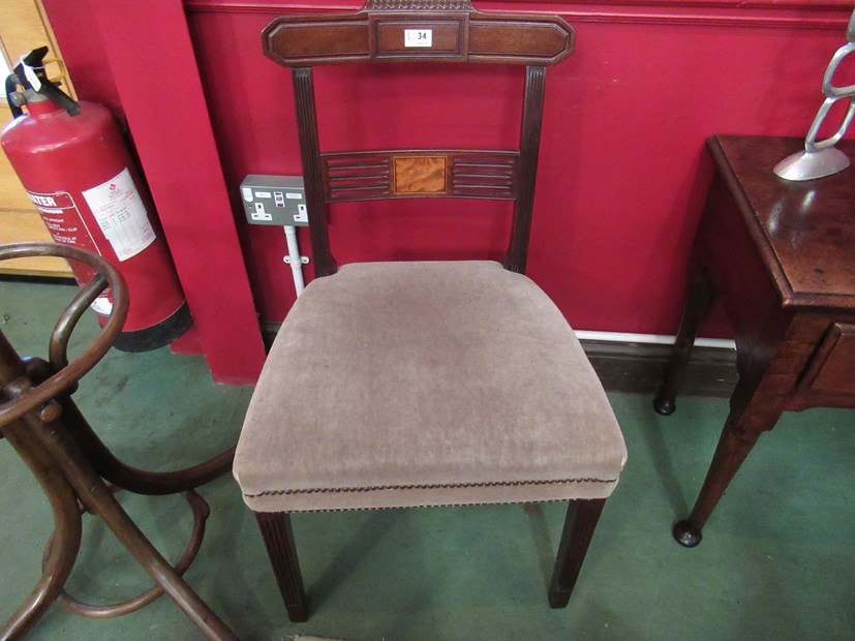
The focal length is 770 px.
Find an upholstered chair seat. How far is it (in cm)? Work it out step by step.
Position in the image: (427, 397)
Edges: (250, 403), (604, 394)
Apparent span = √((604 - 250)² + (403 - 394)²) = 354 px
True span ≈ 50.9 cm
Depth = focal length · true span / apparent span = 770 · 50.9 / 354 = 110.7 cm
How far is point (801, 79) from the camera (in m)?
1.290
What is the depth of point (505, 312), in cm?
124.3
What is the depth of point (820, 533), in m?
1.461
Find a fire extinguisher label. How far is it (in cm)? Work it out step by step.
Position in the image: (70, 235)
Edges: (49, 193), (109, 313)
Apparent span = √((109 - 49)² + (313 - 193)²) = 134 px
True span ≈ 24.2 cm
Depth = focal length · true span / apparent span = 770 · 24.2 / 134 = 139.1 cm
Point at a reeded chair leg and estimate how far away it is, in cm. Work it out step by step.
Position in the image: (573, 548)
Edges: (554, 607), (589, 499)
Apparent span = √((589 - 554)² + (607 - 499)²) = 114 px
True span ≈ 18.1 cm
Depth = focal length · true span / apparent span = 770 · 18.1 / 114 = 122.3 cm
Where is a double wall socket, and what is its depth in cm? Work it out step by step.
Position in the image: (274, 200)
Edges: (241, 191), (305, 208)
Apparent span = √((305 - 241)² + (208 - 191)²) = 66 px
True span ≈ 12.5 cm
Depth = focal length · true span / apparent span = 770 · 12.5 / 66 = 145.8 cm
